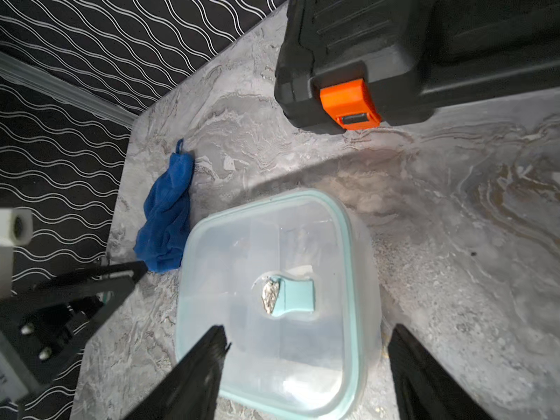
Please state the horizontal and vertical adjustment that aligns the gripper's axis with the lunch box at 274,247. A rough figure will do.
Left by 3 centimetres, then down by 2 centimetres.
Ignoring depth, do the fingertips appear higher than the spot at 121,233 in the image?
No.
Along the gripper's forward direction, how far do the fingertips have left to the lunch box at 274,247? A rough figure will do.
9 centimetres.
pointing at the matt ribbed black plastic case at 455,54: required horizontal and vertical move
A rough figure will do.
Right by 10 centimetres, then up by 10 centimetres.
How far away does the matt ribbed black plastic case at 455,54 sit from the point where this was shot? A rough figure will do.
16 centimetres.
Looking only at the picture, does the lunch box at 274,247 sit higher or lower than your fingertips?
Higher.
